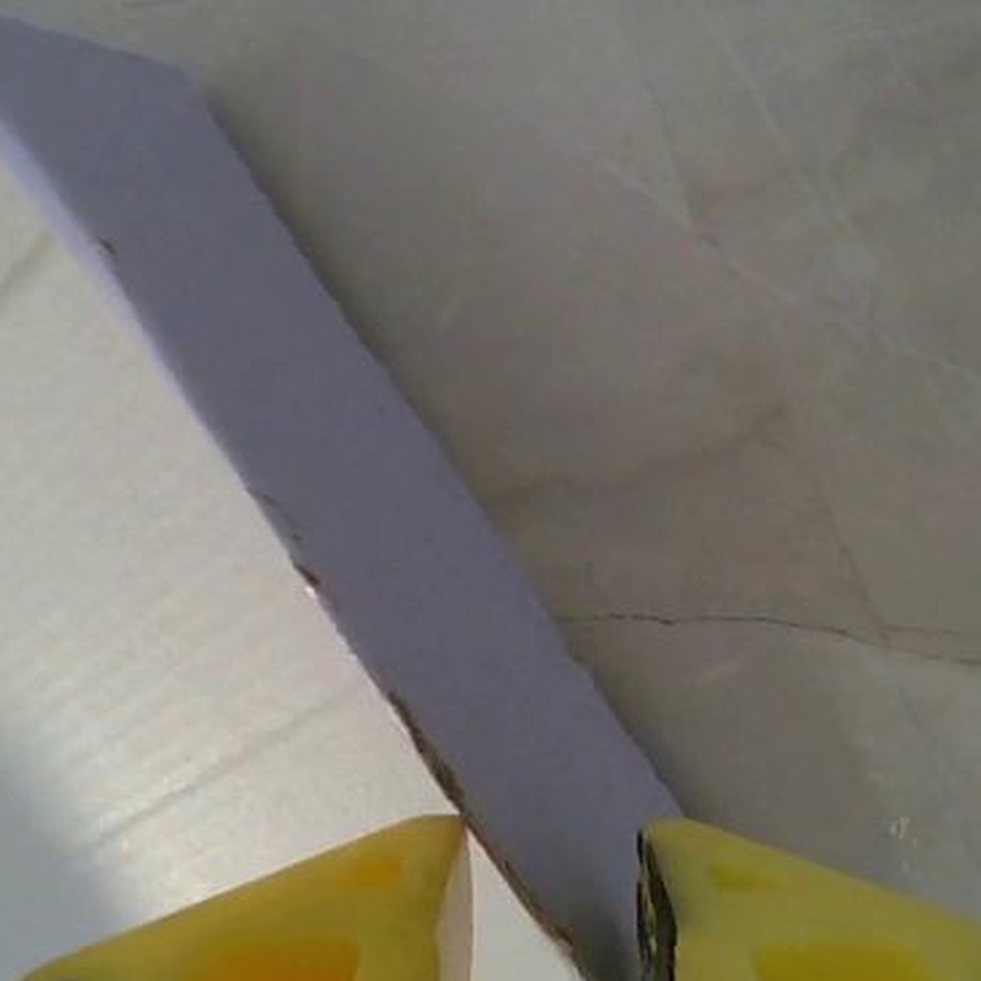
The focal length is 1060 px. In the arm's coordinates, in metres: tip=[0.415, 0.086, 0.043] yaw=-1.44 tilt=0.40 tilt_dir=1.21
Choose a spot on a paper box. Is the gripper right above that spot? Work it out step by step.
Paper box: at (87, 565)
Going straight down, the gripper lands at: (570, 849)
Error right in the image ~ -0.082 m
Error up in the image ~ 0.009 m
Image right, in the arm's axes = (cos(yaw), sin(yaw)) = (cos(-1.44), sin(-1.44)) = (0.130, -0.991)
Image up, in the arm's axes = (-sin(yaw), cos(yaw)) = (0.991, 0.130)
Move = error right * image right + error up * image up = -0.082 * (0.130, -0.991) + 0.009 * (0.991, 0.130) = (-0.002, 0.082) m
Target = tip + move = (0.415, 0.086) + (-0.002, 0.082) = (0.413, 0.168) m
Distance to move = sqrt((-0.002)**2 + 0.082**2) = 0.082 m
Lined up (within 0.02 m)? 0.082 >= 0.02, so no
